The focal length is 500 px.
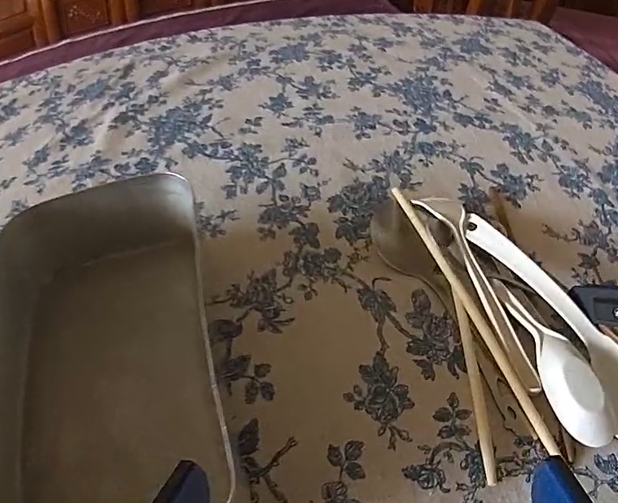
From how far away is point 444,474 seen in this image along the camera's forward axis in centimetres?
19.6

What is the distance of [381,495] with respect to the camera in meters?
0.192

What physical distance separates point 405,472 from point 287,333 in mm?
96

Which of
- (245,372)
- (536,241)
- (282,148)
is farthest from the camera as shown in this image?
(282,148)

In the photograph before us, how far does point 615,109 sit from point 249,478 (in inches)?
20.87

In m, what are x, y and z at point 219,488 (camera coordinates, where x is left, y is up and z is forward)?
(0.041, -0.101, 0.197)

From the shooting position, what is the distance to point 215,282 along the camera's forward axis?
0.943ft

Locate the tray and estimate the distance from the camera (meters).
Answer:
(178,219), 0.294 meters

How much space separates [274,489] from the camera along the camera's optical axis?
19.6 cm

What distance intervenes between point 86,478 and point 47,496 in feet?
0.075

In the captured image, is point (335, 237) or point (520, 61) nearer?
point (335, 237)

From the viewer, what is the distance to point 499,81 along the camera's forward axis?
49.9 centimetres

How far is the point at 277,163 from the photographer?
14.87 inches

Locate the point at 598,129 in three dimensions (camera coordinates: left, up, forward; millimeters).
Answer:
(-282, 134, 432)

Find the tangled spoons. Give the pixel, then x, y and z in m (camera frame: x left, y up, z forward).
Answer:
(577,382), at (-0.126, -0.059, 0.205)

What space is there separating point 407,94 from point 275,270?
26.5 cm

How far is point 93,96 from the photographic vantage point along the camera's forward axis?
0.508 m

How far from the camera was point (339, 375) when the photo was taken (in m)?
0.238
